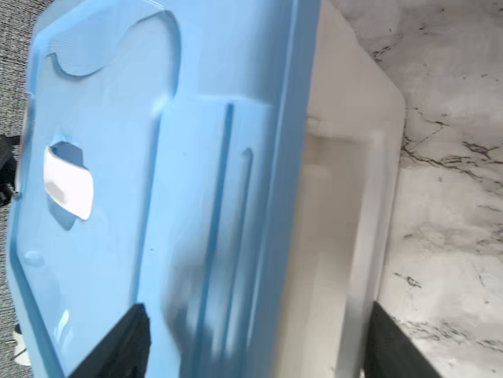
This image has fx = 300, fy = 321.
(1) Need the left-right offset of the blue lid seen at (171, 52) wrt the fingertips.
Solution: 2.6 centimetres left, roughly.
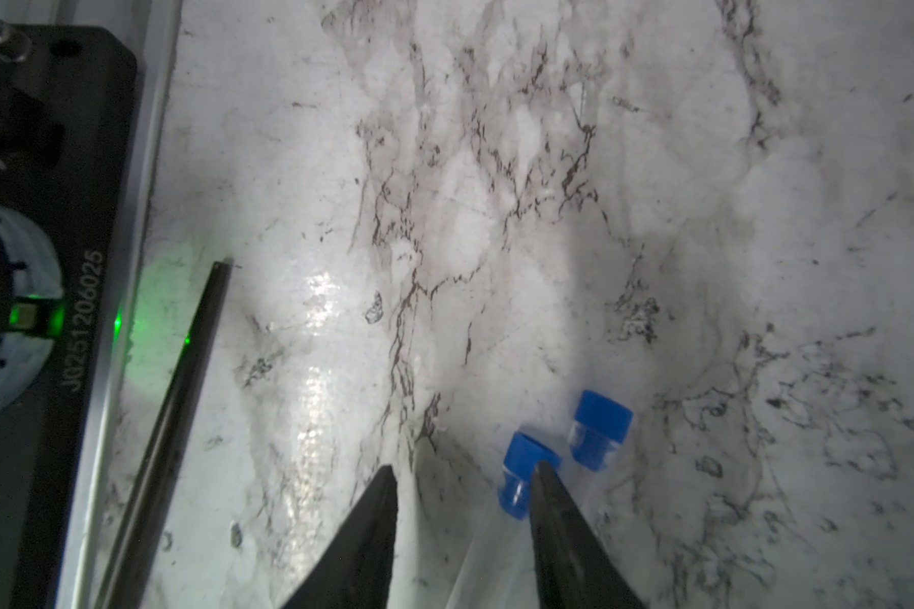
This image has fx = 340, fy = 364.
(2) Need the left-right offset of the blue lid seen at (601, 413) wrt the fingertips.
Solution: 4.8 centimetres right, roughly.
